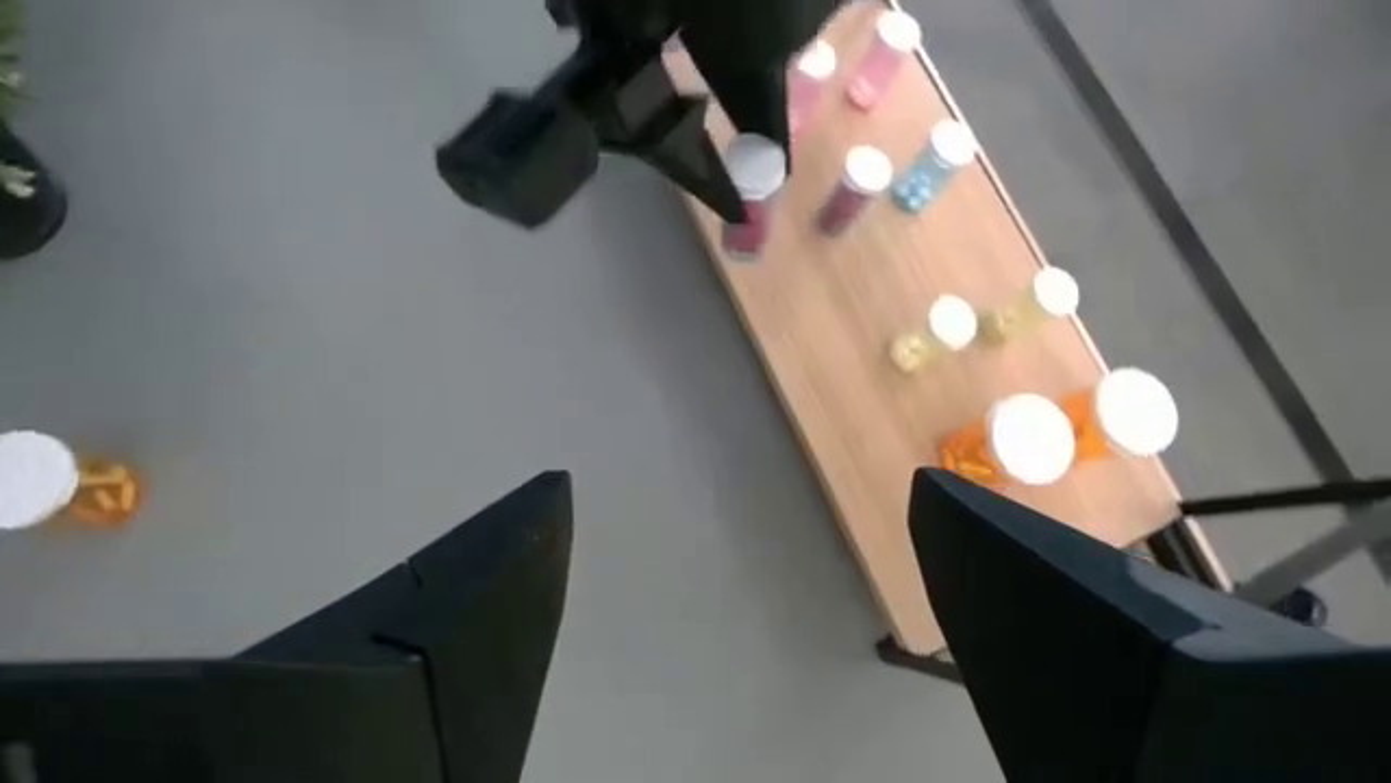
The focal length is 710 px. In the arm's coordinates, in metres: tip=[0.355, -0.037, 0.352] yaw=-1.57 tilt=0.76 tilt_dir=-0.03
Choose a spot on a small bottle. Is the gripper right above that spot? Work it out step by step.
Small bottle: pixel (953, 148)
Spot straight below the gripper: (684, 640)
Gap right in the image ≈ 0.144 m
Gap up in the image ≈ 0.252 m
Image right, in the arm's axes = (cos(yaw), sin(yaw)) = (cos(-1.57), sin(-1.57)) = (0.001, -1.000)
Image up, in the arm's axes = (-sin(yaw), cos(yaw)) = (1.000, 0.001)
Move = gap right · image right + gap up · image up = 0.144 · (0.001, -1.000) + 0.252 · (1.000, 0.001) = (0.252, -0.144) m
Target = tip + move = (0.355, -0.037) + (0.252, -0.144) = (0.607, -0.181) m
Distance to move = √(0.252² + (-0.144)²) = 0.290 m
Lined up (within 0.02 m)? 0.290 ≥ 0.02, so no
